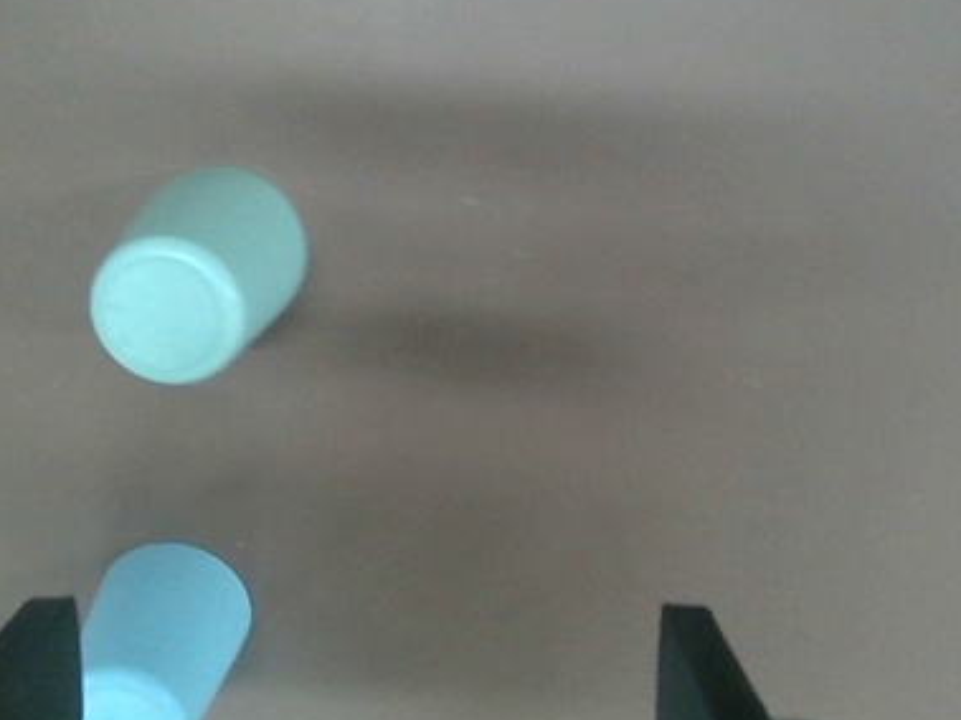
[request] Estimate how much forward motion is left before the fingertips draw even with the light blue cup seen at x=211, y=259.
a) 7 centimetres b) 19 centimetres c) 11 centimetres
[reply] b
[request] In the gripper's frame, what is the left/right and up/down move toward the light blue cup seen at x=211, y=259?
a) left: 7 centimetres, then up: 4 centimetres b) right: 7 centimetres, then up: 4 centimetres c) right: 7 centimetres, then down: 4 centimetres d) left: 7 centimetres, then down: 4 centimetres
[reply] a
